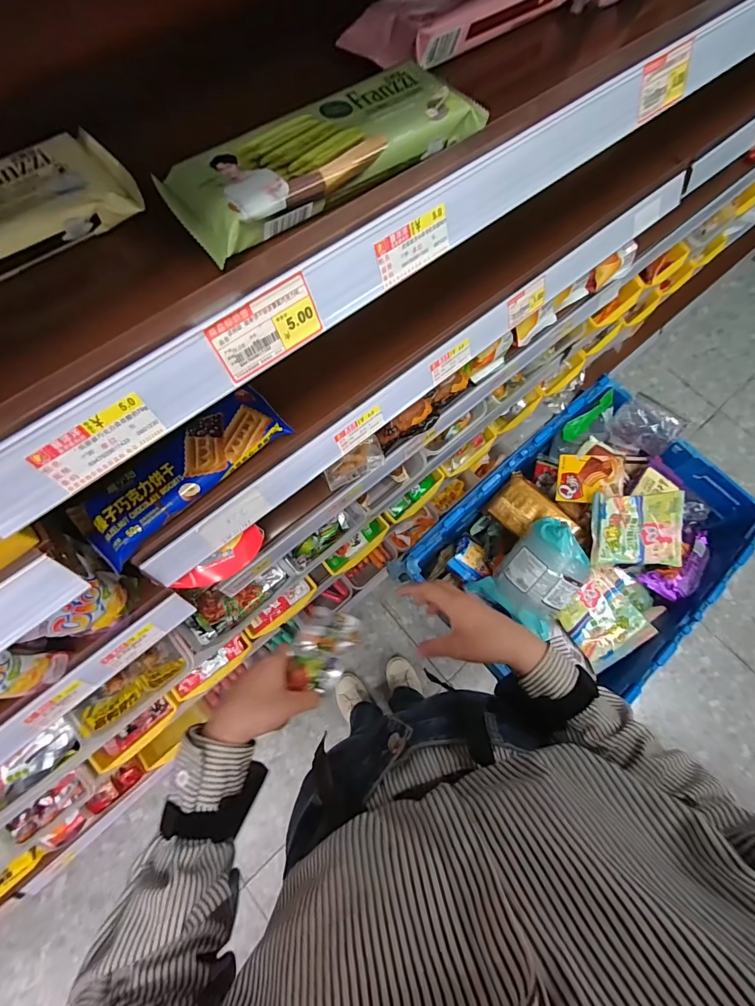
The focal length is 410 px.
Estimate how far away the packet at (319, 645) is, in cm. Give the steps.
Opposite edges: (334, 610), (298, 690)
Physical span: about 11.5 cm
Apparent span = sqrt((334 - 298)^2 + (690 - 610)^2) = 88 px
Distance from the camera = focal length * physical span / apparent span = 410 * 11.5 / 88 = 53.6 cm
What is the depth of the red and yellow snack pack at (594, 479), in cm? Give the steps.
Opposite edges: (556, 479), (624, 479)
Physical span: about 12.4 cm
Apparent span = 624 - 556 = 68 px
Distance from the camera = focal length * physical span / apparent span = 410 * 12.4 / 68 = 74.8 cm
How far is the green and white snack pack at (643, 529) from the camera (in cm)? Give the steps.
Opposite edges: (591, 529), (682, 529)
Physical span: about 16.2 cm
Apparent span = 682 - 591 = 91 px
Distance from the camera = focal length * physical span / apparent span = 410 * 16.2 / 91 = 73.0 cm
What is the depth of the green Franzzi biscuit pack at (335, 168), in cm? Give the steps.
Opposite edges: (182, 225), (448, 85)
Physical span: about 18.8 cm
Apparent span = sqrt((448 - 182)^2 + (225 - 85)^2) = 301 px
Distance from the camera = focal length * physical span / apparent span = 410 * 18.8 / 301 = 25.6 cm
